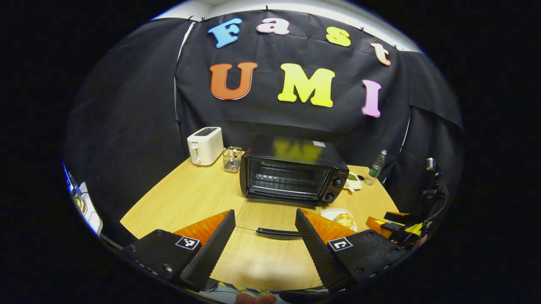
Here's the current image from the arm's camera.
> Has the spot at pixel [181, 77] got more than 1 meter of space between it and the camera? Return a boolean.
false
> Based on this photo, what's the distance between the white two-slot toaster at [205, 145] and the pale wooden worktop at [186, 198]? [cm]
Close to 26.3 centimeters.
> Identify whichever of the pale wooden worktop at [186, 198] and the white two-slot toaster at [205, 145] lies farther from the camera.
The white two-slot toaster is further.
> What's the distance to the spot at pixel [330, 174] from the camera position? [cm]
Looks like 34.5 centimeters.
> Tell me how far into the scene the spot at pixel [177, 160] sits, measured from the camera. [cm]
I'd estimate 83.3 centimeters.
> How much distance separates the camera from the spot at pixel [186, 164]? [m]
It's roughly 0.580 meters from the lens.
